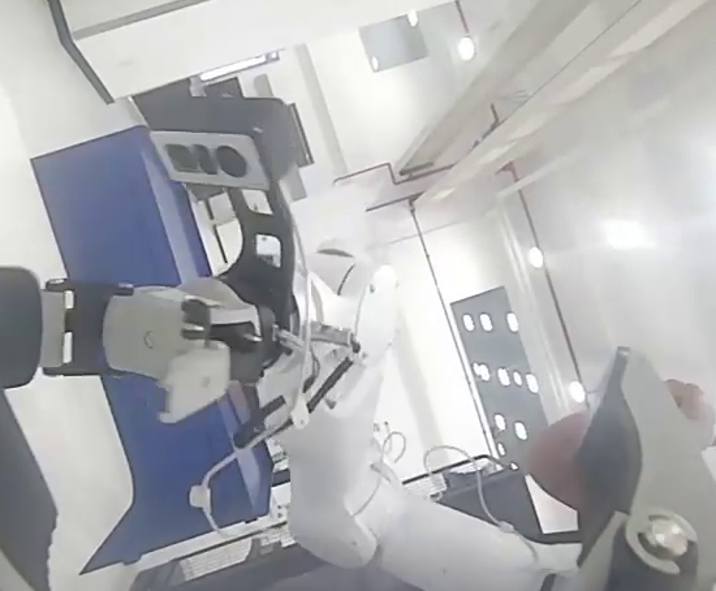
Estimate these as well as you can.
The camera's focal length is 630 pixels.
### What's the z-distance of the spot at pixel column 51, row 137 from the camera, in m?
Approx. 3.446 m

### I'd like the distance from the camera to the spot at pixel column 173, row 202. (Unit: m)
Approx. 1.146 m

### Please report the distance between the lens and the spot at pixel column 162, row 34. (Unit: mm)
Approx. 4746 mm

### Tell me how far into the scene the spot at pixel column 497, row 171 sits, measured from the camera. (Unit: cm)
Approx. 807.9 cm

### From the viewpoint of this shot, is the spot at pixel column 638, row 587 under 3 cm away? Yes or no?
No

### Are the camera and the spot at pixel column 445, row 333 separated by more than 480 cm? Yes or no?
Yes

